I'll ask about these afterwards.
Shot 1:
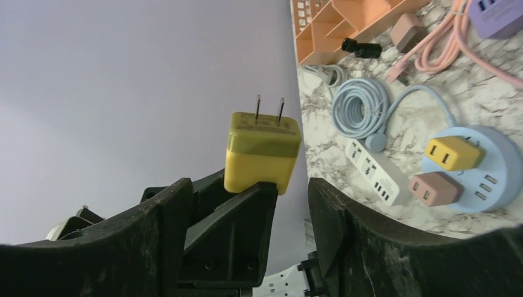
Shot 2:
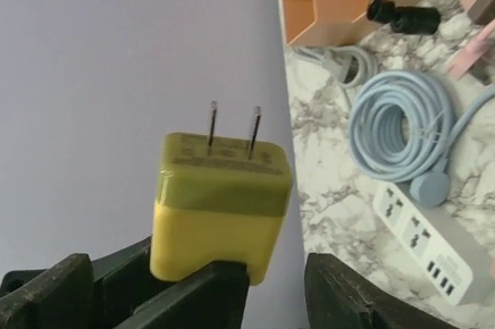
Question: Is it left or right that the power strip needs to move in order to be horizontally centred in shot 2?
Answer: Left

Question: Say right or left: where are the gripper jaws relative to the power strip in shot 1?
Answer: Left

